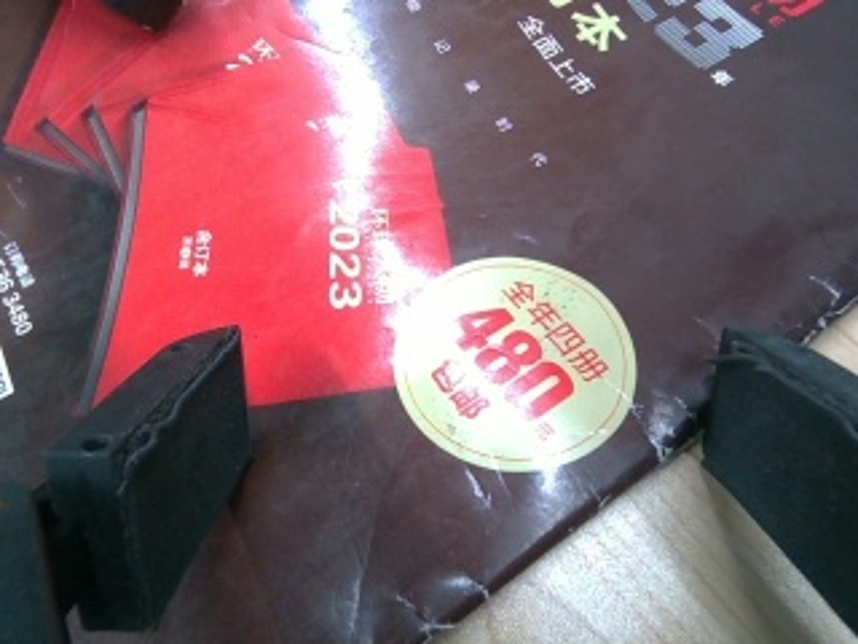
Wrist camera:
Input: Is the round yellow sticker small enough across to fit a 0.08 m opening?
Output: yes
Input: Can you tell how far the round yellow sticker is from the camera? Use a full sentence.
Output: Seen from the camera, the round yellow sticker lies at a depth of 0.107 m.
